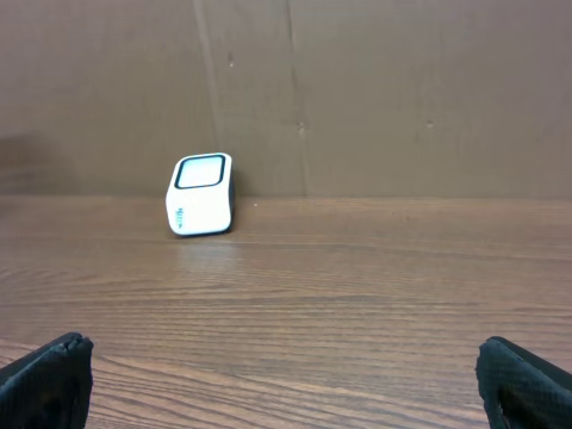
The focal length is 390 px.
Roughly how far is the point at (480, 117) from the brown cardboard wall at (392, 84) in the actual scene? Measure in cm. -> About 13.0 cm.
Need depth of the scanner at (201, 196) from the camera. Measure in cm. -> 54.1 cm, roughly.
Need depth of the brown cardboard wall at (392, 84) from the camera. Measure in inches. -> Close to 21.3 in.
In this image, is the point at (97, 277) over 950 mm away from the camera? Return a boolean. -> false
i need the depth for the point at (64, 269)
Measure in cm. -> Somewhere near 51.9 cm.
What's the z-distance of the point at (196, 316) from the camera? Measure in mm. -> The depth is 403 mm.
